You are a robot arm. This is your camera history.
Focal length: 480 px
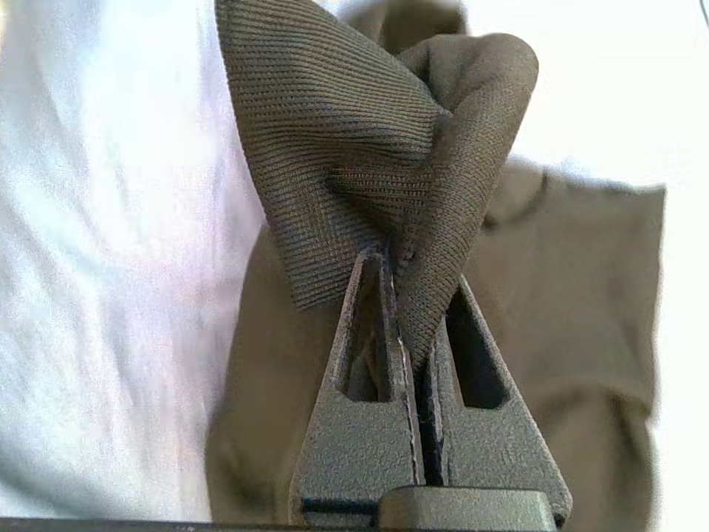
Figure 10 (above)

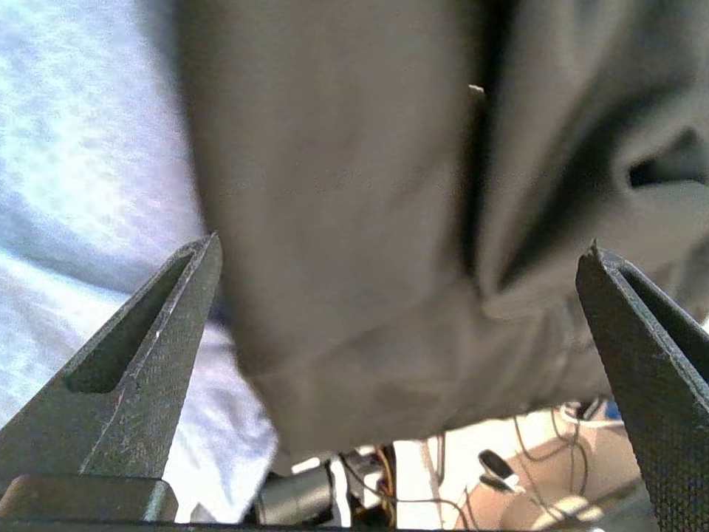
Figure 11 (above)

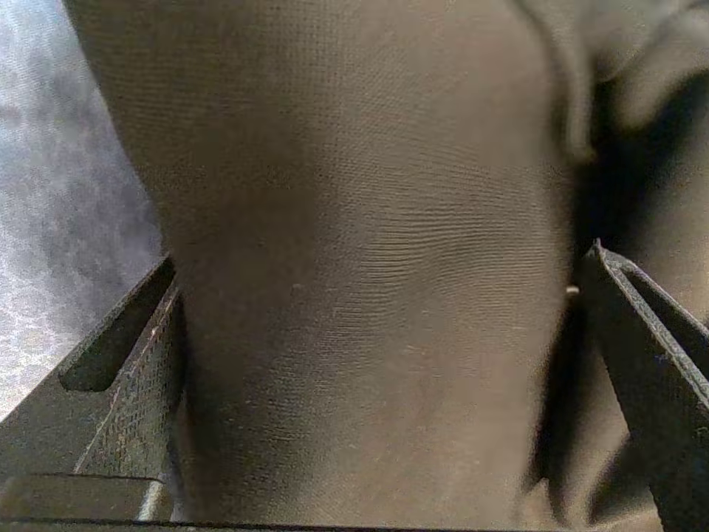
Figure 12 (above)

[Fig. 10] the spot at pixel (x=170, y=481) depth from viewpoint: 31 cm
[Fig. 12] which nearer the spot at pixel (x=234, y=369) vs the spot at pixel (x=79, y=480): The spot at pixel (x=79, y=480)
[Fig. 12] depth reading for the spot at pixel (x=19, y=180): 11 cm
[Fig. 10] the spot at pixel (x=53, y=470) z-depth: 30 cm
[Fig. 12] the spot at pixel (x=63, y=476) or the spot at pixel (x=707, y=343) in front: The spot at pixel (x=63, y=476)
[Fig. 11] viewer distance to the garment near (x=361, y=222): 25 cm
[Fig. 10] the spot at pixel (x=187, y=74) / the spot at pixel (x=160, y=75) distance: 2 cm
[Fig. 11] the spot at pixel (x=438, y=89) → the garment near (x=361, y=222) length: 8 cm
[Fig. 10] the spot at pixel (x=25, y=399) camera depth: 30 cm
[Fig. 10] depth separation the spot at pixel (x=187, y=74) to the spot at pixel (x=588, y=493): 12 cm
